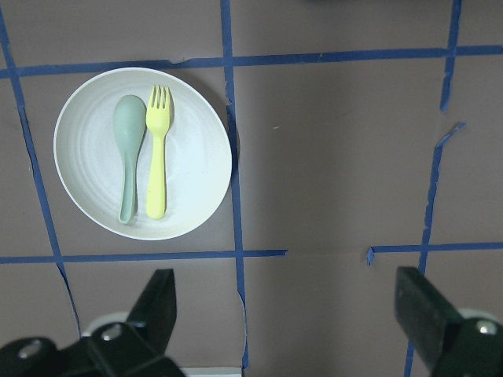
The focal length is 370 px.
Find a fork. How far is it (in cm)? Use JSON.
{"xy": [158, 157], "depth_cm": 42.4}
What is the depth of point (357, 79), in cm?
40.2
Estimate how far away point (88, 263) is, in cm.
48.5
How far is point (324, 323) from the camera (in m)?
0.51
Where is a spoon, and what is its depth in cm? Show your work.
Pixel: (127, 150)
Edge pixels: (129, 95), (129, 222)
Apparent span = 222 − 95 = 127 px
Physical span ≈ 14.9 cm
Distance = focal length × physical span ÷ apparent span = 370 × 14.9 ÷ 127 = 43.4 cm
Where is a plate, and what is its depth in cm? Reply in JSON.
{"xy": [197, 161], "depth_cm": 43.5}
